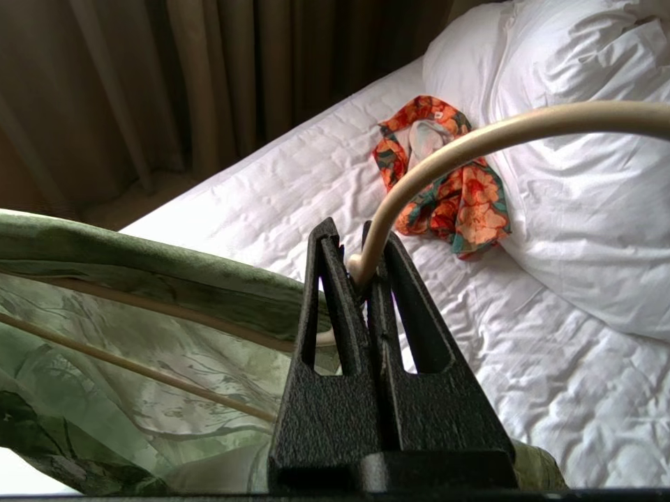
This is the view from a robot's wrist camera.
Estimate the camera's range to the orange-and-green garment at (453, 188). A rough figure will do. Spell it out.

Ninety-four centimetres

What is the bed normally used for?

Sleeping or resting

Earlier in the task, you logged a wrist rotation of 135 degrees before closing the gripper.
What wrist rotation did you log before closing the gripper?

135 degrees

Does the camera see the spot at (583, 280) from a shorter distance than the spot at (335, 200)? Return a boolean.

True

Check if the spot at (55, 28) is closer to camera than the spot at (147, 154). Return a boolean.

True

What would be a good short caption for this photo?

A black gripper holds a curved beige piece above a white bed with a crumpled floral cloth on it.

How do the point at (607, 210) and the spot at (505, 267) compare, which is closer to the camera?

The point at (607, 210)

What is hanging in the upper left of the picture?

Dark brown curtains are hanging there.

